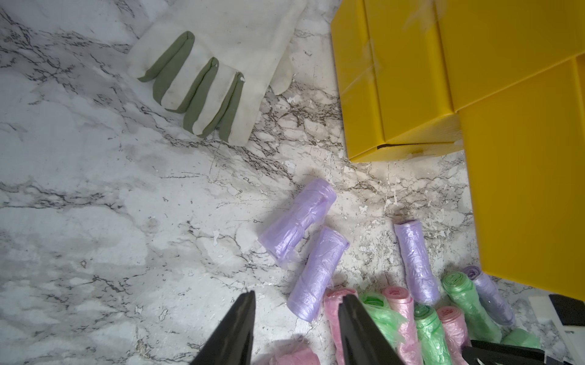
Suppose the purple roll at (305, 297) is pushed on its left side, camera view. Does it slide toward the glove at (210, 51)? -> no
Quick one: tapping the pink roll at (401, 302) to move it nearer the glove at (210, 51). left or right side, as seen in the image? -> right
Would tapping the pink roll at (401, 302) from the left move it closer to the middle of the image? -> no
